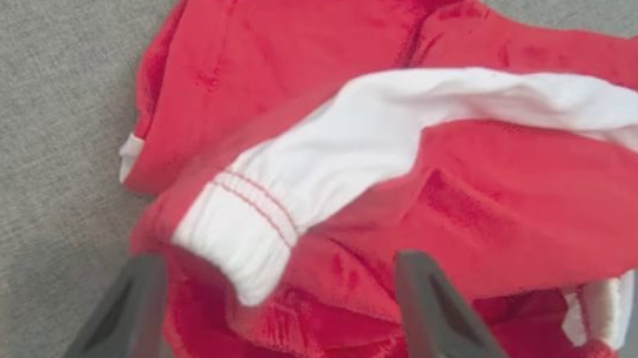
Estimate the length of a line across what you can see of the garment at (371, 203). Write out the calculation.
True size ≈ 16.5 cm
Edge pixels: (140, 114), (631, 304)
Apparent size = √((631 − 140)² + (304 − 114)²) = 526 px
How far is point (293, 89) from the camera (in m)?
0.207
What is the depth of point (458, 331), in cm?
8.3
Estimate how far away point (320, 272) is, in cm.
15.3
